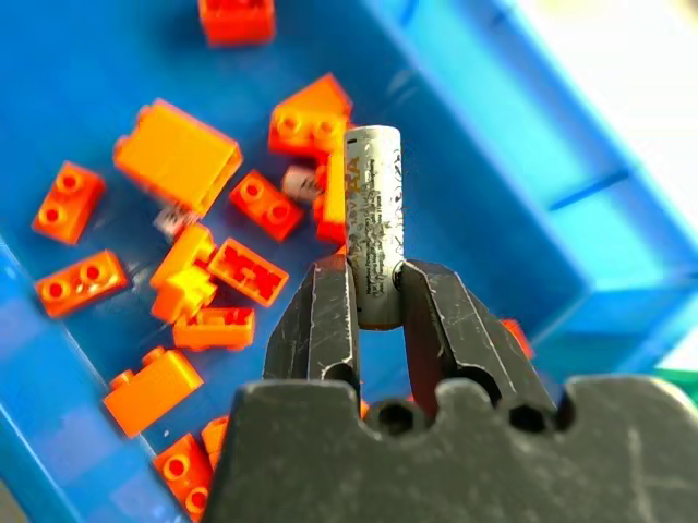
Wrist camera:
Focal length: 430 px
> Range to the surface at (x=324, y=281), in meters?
0.090 meters
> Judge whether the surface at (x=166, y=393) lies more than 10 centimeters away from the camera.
yes
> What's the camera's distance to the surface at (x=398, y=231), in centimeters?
10.8 centimeters
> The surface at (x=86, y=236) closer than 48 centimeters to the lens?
yes
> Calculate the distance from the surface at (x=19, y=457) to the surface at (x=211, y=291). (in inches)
3.5 inches
